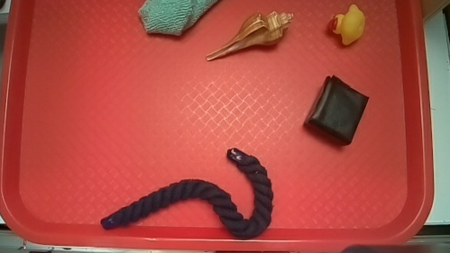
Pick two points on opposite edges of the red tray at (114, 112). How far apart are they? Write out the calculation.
Physical size ~ 38.9 cm
Edges: (0, 99), (427, 99)
Apparent size = 427 - 0 = 427 px
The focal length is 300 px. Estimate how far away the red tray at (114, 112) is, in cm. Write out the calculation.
Depth = focal length * physical size / apparent size = 300 * 38.9 / 427 = 27.3 cm
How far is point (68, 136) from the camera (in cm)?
27.0
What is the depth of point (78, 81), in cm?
27.3
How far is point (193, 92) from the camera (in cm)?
27.0
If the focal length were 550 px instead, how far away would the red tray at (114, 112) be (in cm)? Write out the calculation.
Depth = focal length * physical size / apparent size = 550 * 38.9 / 427 = 50.1 cm
